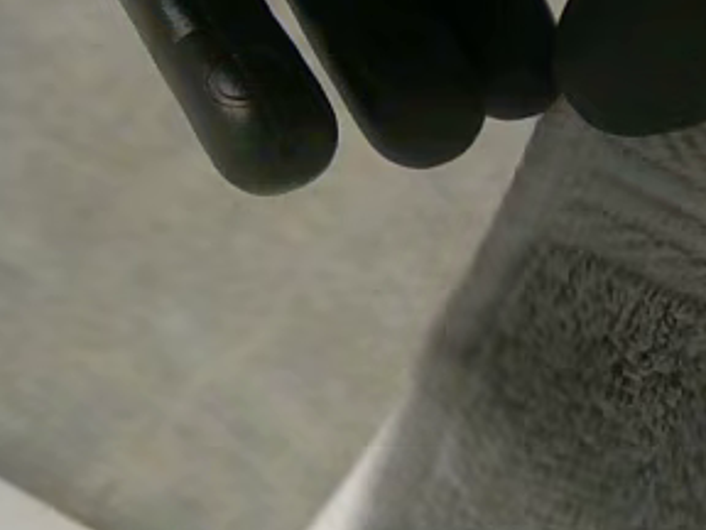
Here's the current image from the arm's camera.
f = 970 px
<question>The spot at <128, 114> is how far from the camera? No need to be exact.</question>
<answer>The picture puts the spot at <128, 114> at a depth of 684 millimeters.</answer>
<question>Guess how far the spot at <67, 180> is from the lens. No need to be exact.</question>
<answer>Looking through the camera, the spot at <67, 180> is about 690 millimeters away.</answer>
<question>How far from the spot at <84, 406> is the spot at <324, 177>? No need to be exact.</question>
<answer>A straight line from the spot at <324, 177> to the spot at <84, 406> would be 229 millimeters long.</answer>
